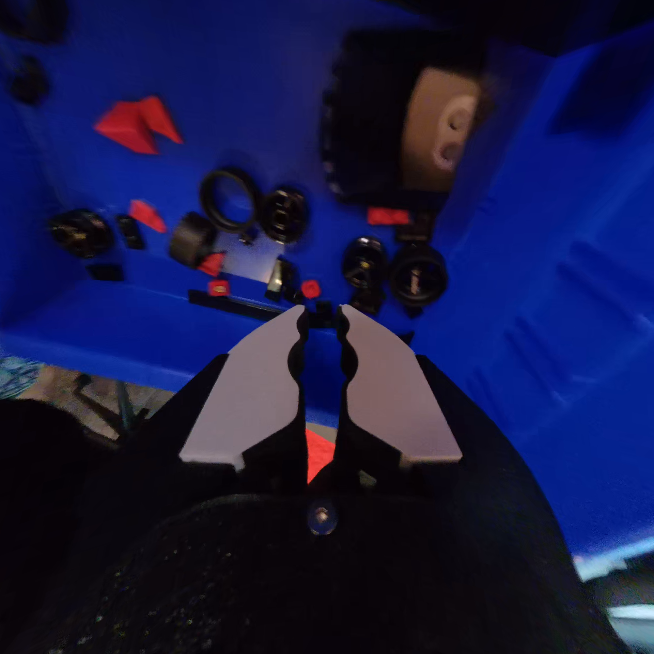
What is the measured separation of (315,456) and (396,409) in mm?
188

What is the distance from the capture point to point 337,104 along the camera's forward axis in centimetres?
9.3

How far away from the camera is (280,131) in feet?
0.343

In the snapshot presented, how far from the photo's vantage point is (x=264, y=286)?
149 millimetres

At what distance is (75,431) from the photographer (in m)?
0.242

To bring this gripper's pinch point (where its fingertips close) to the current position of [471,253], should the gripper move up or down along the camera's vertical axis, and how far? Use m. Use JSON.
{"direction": "up", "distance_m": 0.021}

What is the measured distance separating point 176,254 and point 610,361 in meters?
0.147

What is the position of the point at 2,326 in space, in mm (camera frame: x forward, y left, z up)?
(119, 141, 0)

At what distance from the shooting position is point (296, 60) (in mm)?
92

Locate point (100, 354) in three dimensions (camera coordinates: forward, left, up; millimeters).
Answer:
(123, 101, -12)

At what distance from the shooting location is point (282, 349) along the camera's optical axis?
0.318ft

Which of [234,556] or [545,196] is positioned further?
[545,196]

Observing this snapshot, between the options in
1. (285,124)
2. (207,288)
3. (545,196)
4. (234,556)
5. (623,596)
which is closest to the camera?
(234,556)

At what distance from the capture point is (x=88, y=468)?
225mm

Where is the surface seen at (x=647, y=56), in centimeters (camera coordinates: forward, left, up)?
(6.3, -7.3, 6.2)

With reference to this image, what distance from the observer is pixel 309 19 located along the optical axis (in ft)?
0.280

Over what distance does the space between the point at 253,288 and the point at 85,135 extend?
9.0 cm

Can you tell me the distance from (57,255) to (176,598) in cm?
16.5

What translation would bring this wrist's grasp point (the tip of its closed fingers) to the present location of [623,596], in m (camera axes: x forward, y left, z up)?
(0.986, -1.221, -1.120)

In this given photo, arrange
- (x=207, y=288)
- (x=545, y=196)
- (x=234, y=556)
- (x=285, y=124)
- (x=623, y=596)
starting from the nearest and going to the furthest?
(x=234, y=556)
(x=545, y=196)
(x=285, y=124)
(x=207, y=288)
(x=623, y=596)

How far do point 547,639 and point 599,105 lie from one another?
113 mm

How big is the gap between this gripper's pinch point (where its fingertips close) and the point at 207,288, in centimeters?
6.6

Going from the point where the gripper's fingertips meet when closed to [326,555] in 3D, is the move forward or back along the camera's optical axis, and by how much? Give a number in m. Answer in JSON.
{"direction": "back", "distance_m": 0.099}

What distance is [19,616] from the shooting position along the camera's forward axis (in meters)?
0.151

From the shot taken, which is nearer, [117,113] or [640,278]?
[640,278]

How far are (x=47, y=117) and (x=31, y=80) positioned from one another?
0.012 m
